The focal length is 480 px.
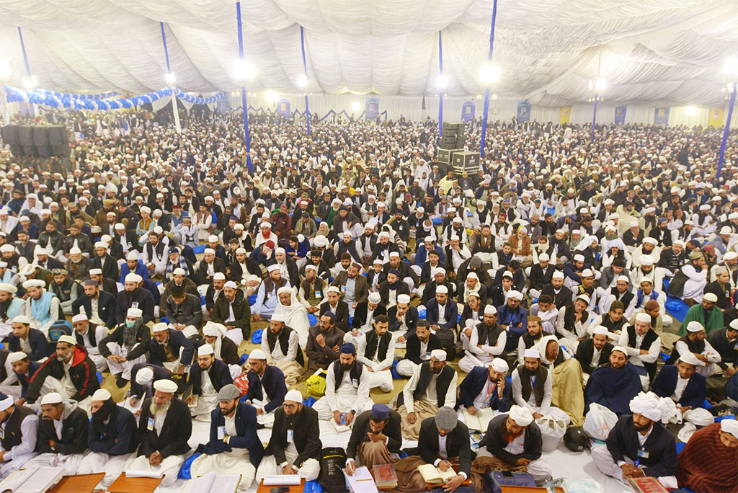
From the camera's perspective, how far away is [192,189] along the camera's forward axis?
10602 mm

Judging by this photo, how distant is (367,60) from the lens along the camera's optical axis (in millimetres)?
20406

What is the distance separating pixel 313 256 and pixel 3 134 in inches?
539

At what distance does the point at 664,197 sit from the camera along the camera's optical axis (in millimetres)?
11109

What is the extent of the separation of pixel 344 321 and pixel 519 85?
19232 millimetres

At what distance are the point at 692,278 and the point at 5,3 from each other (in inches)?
576

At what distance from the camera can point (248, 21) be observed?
44.7 feet

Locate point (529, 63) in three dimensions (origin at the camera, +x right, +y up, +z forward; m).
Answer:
(5.82, 6.66, 17.44)

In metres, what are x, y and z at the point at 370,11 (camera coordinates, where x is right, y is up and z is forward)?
(0.04, 5.41, 11.05)

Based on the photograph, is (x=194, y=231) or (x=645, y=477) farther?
(x=194, y=231)

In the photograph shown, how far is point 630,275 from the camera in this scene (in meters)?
7.10

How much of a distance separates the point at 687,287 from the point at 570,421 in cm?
401

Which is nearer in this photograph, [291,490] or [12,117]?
[291,490]

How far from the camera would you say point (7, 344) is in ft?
16.8

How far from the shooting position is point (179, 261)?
24.8 feet

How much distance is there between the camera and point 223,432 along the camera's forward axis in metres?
3.76

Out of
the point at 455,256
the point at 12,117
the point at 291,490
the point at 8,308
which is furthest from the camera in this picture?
the point at 12,117

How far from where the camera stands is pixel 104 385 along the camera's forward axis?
4.95 meters

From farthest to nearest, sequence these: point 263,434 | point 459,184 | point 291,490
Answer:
point 459,184
point 263,434
point 291,490

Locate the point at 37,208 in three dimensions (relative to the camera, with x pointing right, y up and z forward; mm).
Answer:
(-6805, 776, 9852)

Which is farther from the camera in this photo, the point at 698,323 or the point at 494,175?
the point at 494,175

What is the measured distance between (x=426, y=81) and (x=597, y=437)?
73.1ft

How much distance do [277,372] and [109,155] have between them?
57.4 ft
